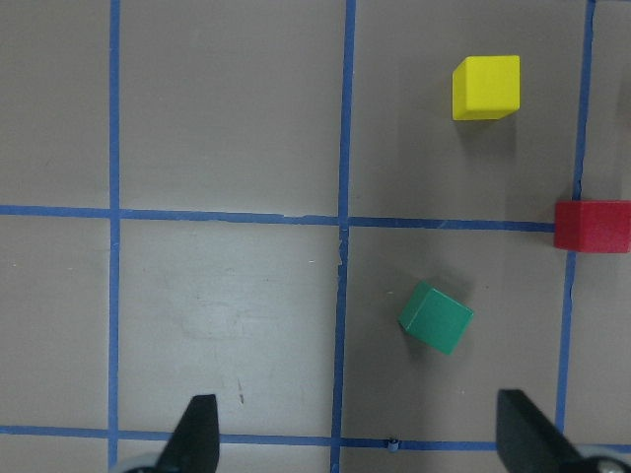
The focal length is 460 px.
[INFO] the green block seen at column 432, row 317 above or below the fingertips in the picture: Above
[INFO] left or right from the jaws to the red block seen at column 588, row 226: Right
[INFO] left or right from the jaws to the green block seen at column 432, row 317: Right
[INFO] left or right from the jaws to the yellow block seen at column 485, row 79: Right
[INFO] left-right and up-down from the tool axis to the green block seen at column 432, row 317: 9 centimetres to the right, 5 centimetres down
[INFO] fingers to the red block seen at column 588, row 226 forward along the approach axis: 28 centimetres
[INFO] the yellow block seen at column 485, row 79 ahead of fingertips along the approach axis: 28 centimetres
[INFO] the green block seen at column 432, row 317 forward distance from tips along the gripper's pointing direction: 27 centimetres
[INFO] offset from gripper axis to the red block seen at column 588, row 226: 24 centimetres to the right, 4 centimetres up
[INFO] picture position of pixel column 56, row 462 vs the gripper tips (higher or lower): Lower
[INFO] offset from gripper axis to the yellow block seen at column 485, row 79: 14 centimetres to the right, 17 centimetres up
